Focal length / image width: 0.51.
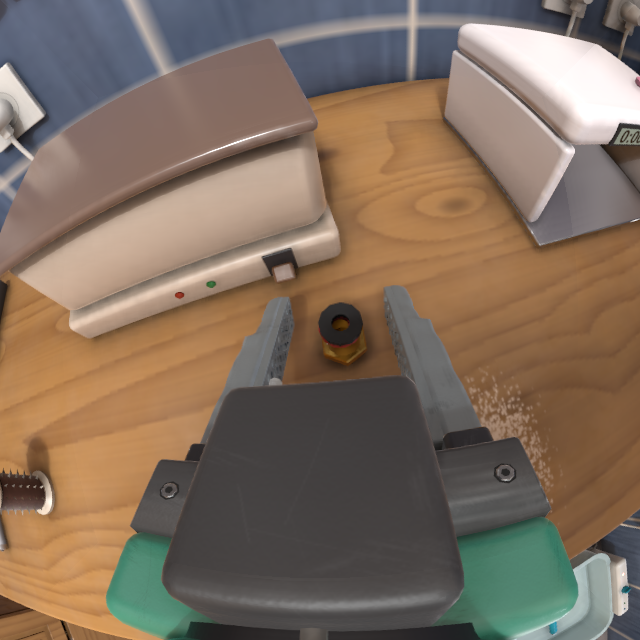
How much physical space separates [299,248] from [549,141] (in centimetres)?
18.3

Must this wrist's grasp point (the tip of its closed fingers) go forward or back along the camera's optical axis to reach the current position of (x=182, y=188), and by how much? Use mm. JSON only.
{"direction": "back", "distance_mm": 20}

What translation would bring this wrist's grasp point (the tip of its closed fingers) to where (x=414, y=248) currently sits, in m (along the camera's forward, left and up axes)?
(0.057, -0.058, 0.044)

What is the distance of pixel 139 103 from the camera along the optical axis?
16.3 cm

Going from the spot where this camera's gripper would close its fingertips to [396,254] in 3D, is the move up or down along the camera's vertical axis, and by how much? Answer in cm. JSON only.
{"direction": "up", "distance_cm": 3.9}

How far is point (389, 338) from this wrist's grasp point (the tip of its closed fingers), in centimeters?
5.2

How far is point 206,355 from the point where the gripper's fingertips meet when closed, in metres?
0.103

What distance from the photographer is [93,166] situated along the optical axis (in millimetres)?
141

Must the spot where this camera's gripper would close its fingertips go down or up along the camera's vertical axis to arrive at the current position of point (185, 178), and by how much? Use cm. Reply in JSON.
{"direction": "up", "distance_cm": 6.3}

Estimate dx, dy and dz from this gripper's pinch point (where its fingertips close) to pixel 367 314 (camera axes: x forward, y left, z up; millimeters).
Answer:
(42, -22, -4)

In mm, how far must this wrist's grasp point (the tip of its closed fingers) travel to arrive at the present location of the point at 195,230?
94

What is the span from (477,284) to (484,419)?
0.299 feet

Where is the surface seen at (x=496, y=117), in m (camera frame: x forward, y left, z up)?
(0.196, -0.137, 0.157)

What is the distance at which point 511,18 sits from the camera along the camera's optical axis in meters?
0.230

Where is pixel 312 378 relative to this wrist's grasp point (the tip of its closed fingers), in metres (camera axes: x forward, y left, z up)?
(0.031, 0.014, -0.043)

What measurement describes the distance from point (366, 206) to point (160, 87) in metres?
0.180

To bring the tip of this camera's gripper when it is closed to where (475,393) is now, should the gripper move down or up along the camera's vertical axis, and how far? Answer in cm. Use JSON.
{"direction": "down", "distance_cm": 5.2}

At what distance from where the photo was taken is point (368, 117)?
11.46 inches

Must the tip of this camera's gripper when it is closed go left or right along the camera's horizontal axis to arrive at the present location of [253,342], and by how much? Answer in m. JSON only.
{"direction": "left", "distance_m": 0.036}

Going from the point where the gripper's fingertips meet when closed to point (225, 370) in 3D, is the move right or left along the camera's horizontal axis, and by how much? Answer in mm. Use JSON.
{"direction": "left", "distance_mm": 71}
